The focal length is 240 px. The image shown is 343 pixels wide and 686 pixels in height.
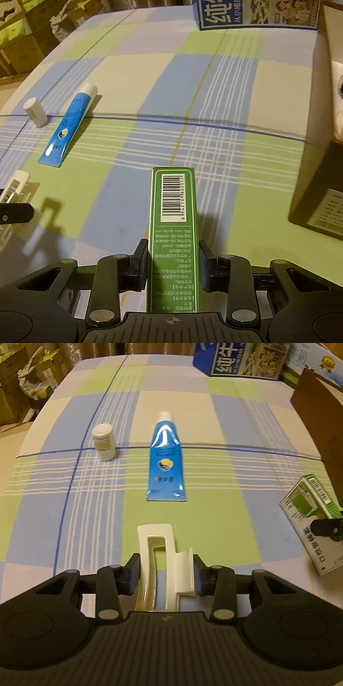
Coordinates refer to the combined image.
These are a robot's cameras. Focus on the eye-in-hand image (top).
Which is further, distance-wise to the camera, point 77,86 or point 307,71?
point 77,86

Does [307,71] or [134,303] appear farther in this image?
[307,71]

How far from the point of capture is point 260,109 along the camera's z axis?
29.7 cm

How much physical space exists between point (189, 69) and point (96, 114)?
163 millimetres

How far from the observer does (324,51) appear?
0.639 ft

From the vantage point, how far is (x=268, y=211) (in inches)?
8.64

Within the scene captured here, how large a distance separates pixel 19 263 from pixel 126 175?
0.543ft

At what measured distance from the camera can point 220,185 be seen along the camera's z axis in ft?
0.803

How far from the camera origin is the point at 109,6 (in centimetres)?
141.0

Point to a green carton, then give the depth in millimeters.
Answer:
(173, 223), 133 millimeters

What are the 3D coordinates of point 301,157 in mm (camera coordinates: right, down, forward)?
(147, -18, 248)

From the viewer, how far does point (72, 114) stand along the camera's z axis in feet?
1.071

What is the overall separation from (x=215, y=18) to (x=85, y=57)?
0.930ft

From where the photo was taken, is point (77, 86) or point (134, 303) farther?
point (77, 86)

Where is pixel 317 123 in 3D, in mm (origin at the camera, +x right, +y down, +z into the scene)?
(127, -44, 183)

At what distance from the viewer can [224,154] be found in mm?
266

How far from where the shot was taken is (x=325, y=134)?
0.448 feet
